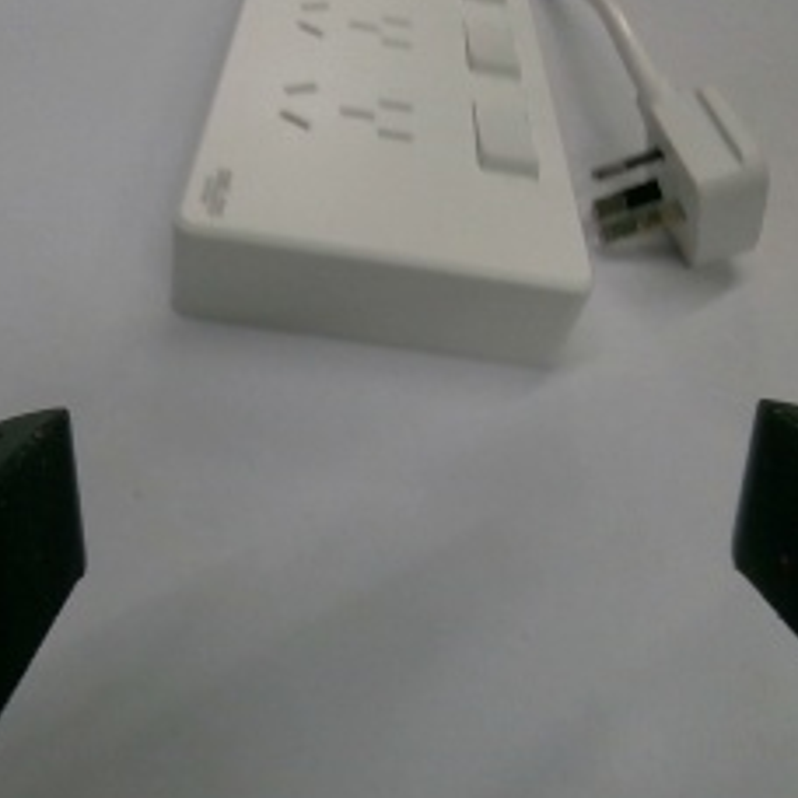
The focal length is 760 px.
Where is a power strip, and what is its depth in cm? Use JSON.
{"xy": [376, 229], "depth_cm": 15.3}
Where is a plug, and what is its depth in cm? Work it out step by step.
Pixel: (701, 197)
Edge pixels: (675, 94), (687, 262)
Size in the image = sqrt((687 - 675)**2 + (262 - 94)**2) = 168 px
True size ~ 4.1 cm
Depth = focal length * true size / size in the image = 760 * 4.1 / 168 = 18.5 cm
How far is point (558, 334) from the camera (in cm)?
16.1
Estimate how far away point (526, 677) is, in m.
0.12
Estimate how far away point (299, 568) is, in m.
0.13
